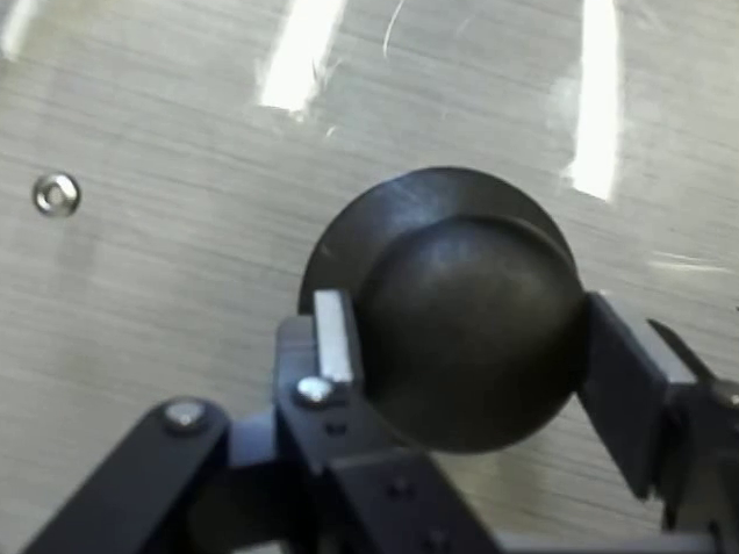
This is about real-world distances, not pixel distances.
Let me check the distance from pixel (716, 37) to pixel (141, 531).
Roughly 183 millimetres
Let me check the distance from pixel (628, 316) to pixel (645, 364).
Roughly 18 millimetres
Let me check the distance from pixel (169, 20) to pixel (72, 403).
Roughly 94 millimetres
